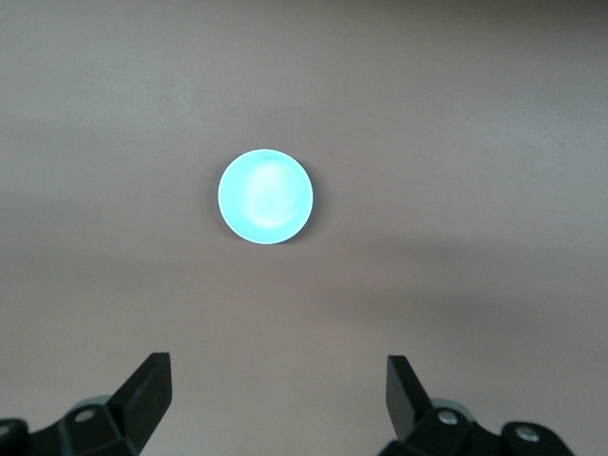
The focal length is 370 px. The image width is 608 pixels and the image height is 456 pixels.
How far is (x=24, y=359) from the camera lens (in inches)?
21.91

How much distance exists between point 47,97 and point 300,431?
0.60 meters

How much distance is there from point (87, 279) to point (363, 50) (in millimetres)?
498

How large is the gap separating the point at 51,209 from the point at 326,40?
17.43 inches

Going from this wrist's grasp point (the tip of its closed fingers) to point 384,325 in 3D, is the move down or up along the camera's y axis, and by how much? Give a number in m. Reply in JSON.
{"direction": "down", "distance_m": 0.079}

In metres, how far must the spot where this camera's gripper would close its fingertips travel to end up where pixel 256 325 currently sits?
0.39

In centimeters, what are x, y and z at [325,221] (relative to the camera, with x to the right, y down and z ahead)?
(2.6, -1.1, 50.8)

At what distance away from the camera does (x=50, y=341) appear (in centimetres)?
55.0

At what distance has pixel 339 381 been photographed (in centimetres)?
55.0

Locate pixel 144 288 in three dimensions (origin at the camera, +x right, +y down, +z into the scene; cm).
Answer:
(-23.5, 8.6, 53.2)

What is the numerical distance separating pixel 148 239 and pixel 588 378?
672mm

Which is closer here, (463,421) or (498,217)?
(463,421)

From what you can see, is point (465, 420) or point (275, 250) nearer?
point (465, 420)

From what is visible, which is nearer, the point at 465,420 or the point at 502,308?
the point at 465,420

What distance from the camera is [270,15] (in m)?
0.46

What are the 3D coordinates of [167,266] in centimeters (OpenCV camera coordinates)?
(-19.9, 5.3, 52.5)

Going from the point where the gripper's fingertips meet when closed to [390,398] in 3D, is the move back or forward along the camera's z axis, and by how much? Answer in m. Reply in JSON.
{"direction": "back", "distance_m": 0.024}

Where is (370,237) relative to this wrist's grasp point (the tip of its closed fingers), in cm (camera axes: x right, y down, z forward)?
(9.9, -4.8, 34.7)

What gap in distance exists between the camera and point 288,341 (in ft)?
1.77

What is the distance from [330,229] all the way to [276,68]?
22.3 centimetres

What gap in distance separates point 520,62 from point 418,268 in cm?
29.7

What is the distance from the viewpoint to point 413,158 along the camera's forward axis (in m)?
0.49

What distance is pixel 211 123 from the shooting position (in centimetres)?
48.8

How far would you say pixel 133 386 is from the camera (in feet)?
0.40

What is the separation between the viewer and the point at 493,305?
1.716ft
